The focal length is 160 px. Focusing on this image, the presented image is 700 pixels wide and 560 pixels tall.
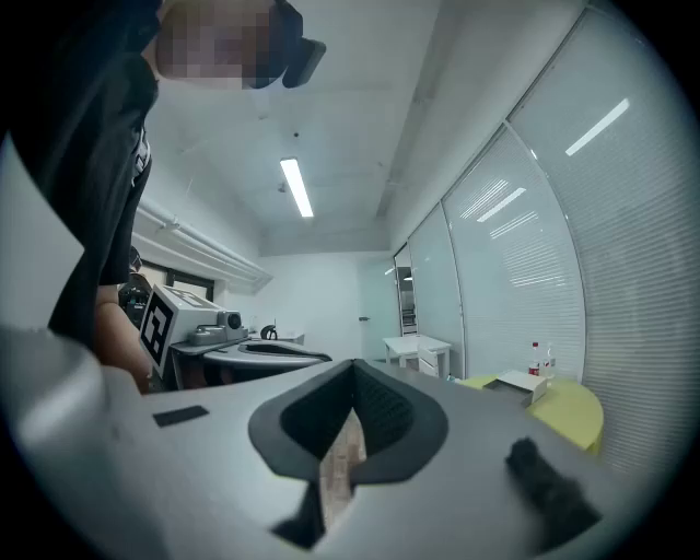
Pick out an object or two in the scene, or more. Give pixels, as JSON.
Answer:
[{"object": "yellow-green round table", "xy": [563, 407]}]

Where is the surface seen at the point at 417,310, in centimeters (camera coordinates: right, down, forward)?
(107.3, 51.8, 263.6)

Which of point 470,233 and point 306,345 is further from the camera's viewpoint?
point 306,345

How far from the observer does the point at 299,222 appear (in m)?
3.902

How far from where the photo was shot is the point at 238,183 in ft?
7.767

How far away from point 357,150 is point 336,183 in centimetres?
79.5

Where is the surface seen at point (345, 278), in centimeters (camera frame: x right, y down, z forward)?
(-18.1, -1.8, 369.6)

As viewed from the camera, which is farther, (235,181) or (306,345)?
(306,345)

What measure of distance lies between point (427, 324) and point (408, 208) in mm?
1980

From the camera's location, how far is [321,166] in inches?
94.86

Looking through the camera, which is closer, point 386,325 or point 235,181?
point 235,181

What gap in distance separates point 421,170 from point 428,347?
240.3cm

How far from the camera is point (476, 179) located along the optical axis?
1.154 metres

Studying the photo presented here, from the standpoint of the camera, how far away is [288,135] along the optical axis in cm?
175.1

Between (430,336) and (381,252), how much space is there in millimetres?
2294

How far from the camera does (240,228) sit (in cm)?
289.5

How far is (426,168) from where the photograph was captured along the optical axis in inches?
76.66

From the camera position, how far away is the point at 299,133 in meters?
1.767
